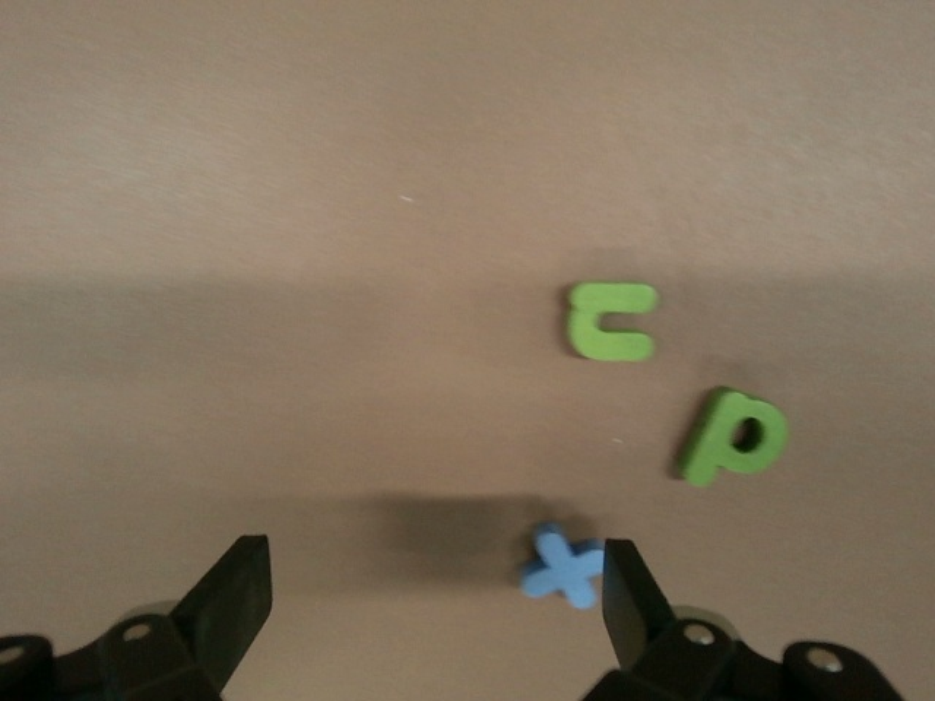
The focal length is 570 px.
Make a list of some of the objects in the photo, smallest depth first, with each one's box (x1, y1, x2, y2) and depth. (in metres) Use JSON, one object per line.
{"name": "green letter p", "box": [679, 387, 787, 486], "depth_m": 0.178}
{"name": "blue letter x", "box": [522, 523, 603, 609], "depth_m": 0.182}

